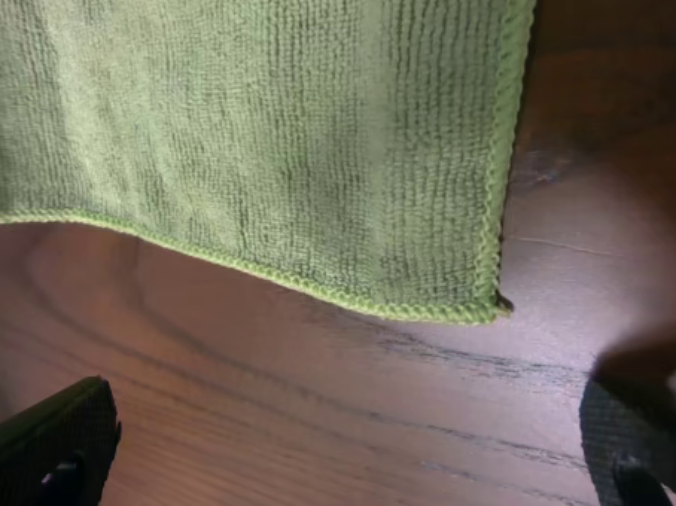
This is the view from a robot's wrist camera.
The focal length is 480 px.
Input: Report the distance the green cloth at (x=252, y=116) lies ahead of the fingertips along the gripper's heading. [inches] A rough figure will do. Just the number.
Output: 2
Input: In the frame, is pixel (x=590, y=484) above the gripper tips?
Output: no
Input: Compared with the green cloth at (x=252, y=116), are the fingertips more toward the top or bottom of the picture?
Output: bottom
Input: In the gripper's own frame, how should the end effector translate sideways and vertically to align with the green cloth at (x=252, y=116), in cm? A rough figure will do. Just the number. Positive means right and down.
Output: (-2, -5)
